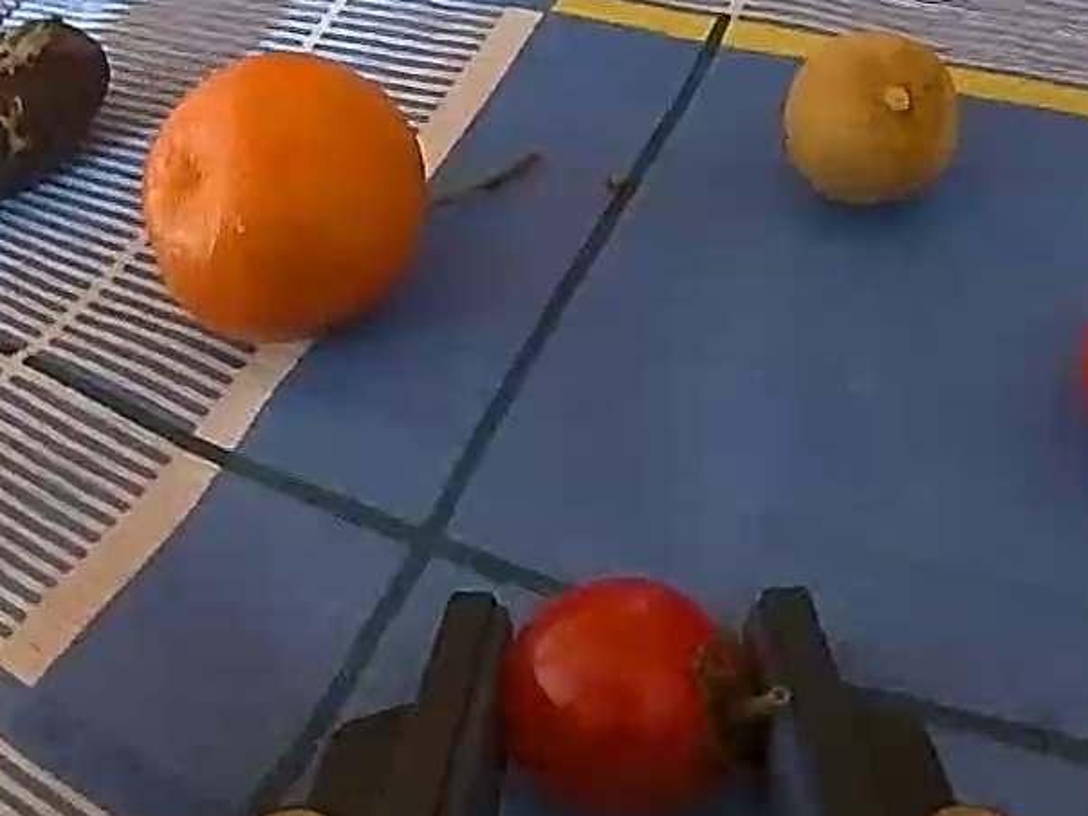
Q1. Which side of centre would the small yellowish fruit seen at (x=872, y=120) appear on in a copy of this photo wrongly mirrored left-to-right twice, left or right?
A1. right

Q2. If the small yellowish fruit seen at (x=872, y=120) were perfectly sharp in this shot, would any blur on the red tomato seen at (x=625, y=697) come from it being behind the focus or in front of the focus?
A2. in front of the focus

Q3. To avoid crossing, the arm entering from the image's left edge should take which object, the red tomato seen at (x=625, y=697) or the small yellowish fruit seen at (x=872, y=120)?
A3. the red tomato

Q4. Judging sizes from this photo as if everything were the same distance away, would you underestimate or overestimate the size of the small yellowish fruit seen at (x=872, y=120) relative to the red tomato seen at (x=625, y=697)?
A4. underestimate

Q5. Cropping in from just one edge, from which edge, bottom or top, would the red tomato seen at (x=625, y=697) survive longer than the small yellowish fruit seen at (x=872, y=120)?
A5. top

